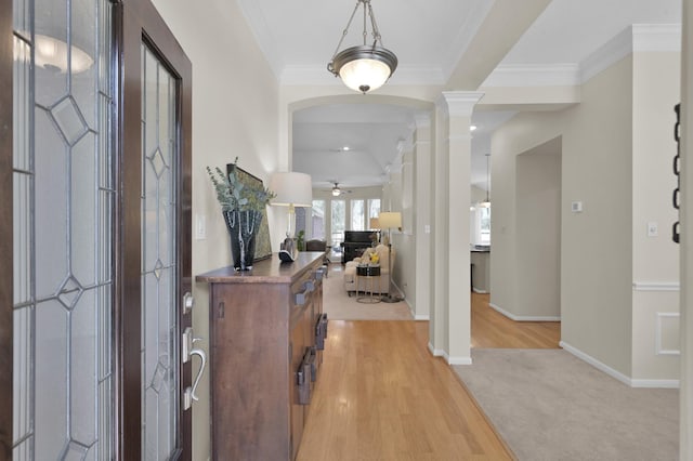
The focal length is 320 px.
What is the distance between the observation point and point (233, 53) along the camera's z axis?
1.98 meters

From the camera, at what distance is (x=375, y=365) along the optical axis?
121 inches

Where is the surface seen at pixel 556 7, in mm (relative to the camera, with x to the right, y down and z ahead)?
(1539, -1642, 2379)

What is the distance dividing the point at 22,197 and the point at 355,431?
212cm

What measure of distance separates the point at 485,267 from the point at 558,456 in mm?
4896

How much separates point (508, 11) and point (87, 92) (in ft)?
7.37

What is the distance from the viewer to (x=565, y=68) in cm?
326

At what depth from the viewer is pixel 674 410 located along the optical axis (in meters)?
2.33

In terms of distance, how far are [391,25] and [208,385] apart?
2765mm

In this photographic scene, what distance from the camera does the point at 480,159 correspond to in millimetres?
7160

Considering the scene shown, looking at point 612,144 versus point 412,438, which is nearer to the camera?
point 412,438

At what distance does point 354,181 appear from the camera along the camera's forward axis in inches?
409

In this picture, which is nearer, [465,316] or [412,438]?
[412,438]

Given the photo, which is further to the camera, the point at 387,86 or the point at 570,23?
the point at 387,86

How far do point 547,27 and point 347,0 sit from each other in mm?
1666

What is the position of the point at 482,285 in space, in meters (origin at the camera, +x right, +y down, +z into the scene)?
(2.74, 1.10, 6.52)

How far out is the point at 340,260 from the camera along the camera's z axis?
1184 centimetres

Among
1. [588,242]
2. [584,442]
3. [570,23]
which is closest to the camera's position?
[584,442]

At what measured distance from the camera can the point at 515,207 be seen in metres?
4.61

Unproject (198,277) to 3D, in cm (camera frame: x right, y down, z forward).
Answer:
(-65, 21, 143)

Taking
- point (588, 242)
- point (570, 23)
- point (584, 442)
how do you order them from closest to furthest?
point (584, 442), point (570, 23), point (588, 242)

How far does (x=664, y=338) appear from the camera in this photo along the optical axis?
2.69m

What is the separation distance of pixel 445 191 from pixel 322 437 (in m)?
2.42
